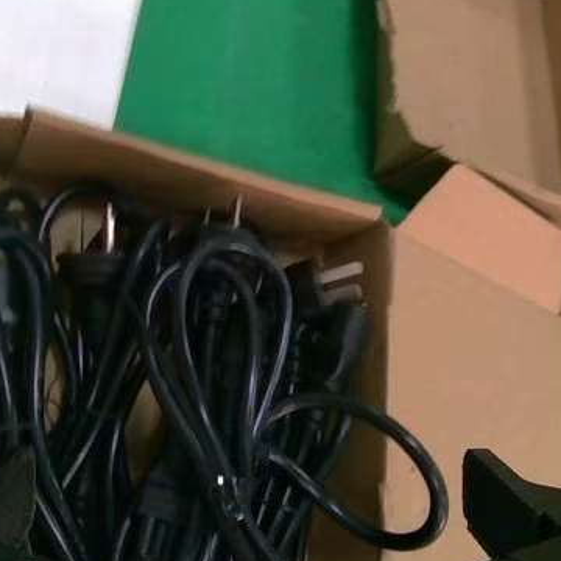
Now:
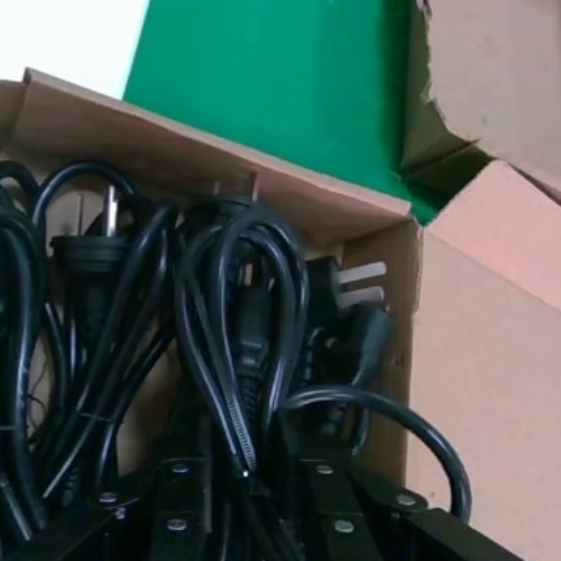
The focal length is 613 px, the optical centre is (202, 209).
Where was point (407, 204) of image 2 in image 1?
[378, 209]
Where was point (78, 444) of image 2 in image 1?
[90, 440]
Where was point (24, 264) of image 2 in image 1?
[34, 280]
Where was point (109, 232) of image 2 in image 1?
[109, 247]
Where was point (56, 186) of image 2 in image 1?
[58, 207]
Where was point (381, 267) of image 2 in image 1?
[357, 266]
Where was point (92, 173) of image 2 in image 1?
[90, 194]
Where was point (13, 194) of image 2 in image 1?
[19, 215]
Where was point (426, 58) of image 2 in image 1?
[390, 73]
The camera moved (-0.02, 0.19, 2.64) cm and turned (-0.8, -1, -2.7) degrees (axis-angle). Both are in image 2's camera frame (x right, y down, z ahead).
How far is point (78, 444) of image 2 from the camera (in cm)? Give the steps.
Match in image 1: (90, 440)
Lens distortion: small
Corrected for the turn = (90, 440) rotated by (0.8, 1, 2.7) degrees = (91, 424)
Disparity in y = 424 - 444 = -20 px
Pixels from centre = 424 - 209 = 215 px
Depth = (focal length * move down - pixels from centre * move ahead) / disparity = (613 * 0.19 - 215 * 2.64) / (-20) = (116.47 - 567.6) / (-20) = -451.13 / (-20) = 22.6 cm
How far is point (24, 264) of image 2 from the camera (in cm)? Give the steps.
Match in image 1: (34, 280)
Lens distortion: small
Corrected for the turn = (34, 280) rotated by (0.8, 1, 2.7) degrees = (43, 263)
Disparity in x = 43 - 24 = 19 px
Pixels from centre = 43 - 202 = -159 px
Depth = (focal length * move right - pixels from centre * move ahead) / disparity = (613 * (-0.02) - (-159) * 2.64) / 19 = (-12.26 - (-419.76)) / 19 = 407.5 / 19 = 21.4 cm
